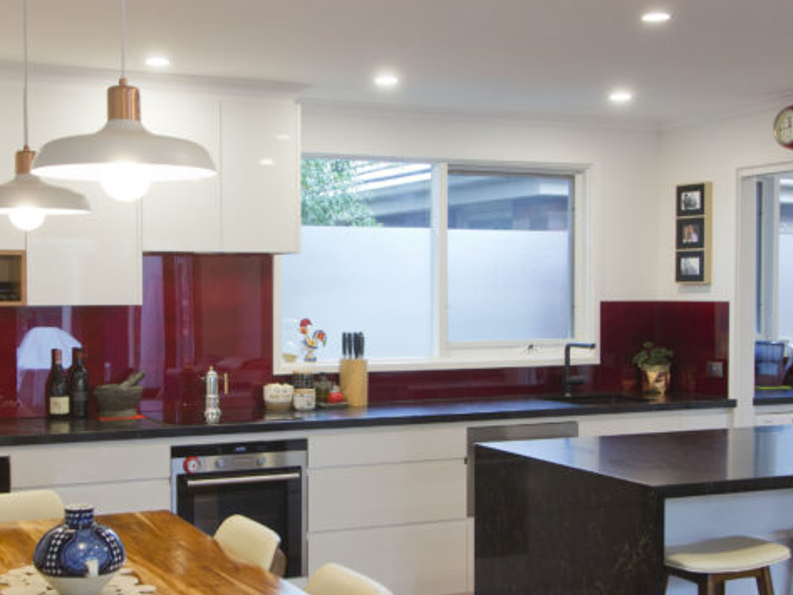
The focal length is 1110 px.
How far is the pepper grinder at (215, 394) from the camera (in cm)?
498.4
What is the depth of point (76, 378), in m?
4.875
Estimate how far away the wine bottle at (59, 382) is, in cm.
480.9
